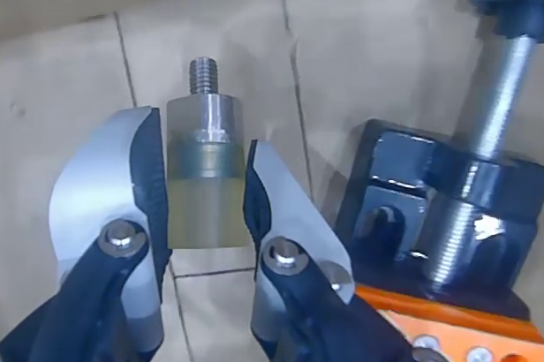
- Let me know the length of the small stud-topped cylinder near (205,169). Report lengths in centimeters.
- 5.6cm
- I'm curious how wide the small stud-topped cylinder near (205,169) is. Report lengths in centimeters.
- 2.3cm
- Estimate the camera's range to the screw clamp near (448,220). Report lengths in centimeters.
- 13.1cm
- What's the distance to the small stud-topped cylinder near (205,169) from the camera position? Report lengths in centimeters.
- 12.0cm
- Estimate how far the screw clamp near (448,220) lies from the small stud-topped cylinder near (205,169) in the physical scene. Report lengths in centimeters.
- 7.9cm
